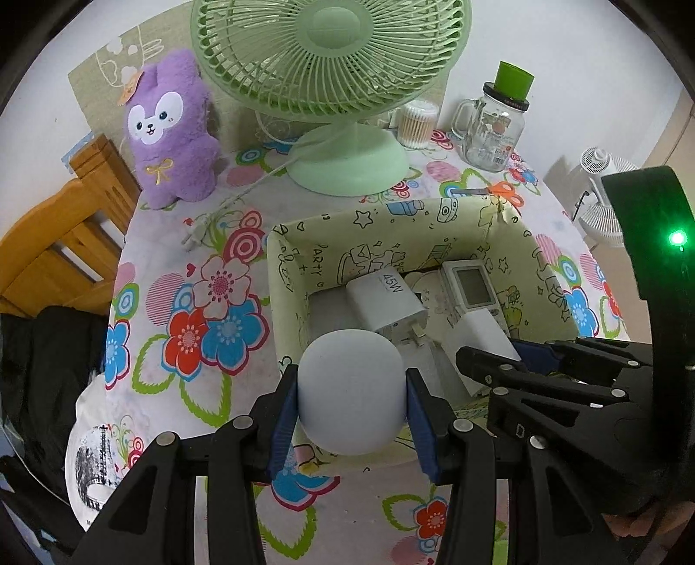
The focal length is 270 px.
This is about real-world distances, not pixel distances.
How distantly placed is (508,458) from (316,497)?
17.8 cm

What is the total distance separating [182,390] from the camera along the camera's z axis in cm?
20.9

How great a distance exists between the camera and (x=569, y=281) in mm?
270

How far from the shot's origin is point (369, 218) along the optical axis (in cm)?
17.4

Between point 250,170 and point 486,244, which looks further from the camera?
point 250,170

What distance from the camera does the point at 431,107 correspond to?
12.14 inches

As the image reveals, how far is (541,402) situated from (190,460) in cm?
12.7

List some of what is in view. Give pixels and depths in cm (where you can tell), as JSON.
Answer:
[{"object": "wooden chair", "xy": [56, 256]}, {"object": "green light", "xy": [675, 237]}, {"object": "purple plush", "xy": [174, 131], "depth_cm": 21.9}, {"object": "white rounded speaker", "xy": [349, 387], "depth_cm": 10.2}, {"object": "glass jar", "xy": [493, 131]}, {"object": "green fan", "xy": [329, 57]}]

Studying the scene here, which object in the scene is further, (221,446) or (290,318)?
(290,318)

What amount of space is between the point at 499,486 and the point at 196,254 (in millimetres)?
401

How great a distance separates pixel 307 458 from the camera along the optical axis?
0.110m

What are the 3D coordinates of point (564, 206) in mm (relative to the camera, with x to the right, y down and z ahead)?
(788, -356, 698)

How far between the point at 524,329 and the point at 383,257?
5.28 inches

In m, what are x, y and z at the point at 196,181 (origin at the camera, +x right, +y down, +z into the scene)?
(-0.206, -0.163, 0.286)

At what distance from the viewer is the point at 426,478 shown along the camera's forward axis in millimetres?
184

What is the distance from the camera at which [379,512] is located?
0.171 meters

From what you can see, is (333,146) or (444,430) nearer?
(444,430)

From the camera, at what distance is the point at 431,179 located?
1.089 ft
